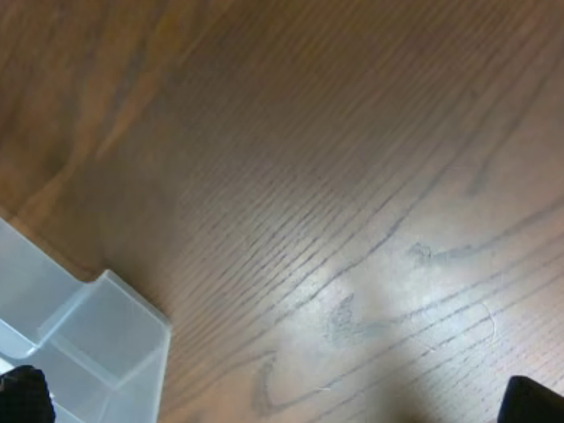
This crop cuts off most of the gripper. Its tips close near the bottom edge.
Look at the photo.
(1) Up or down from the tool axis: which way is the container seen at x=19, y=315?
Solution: down
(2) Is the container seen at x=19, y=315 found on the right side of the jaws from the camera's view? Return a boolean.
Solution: false
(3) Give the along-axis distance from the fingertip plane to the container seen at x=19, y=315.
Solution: 209 millimeters
